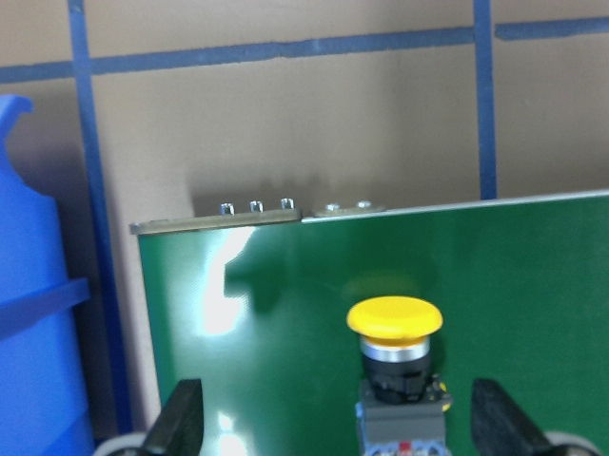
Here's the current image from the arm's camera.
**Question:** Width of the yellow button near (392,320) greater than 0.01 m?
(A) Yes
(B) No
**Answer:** A

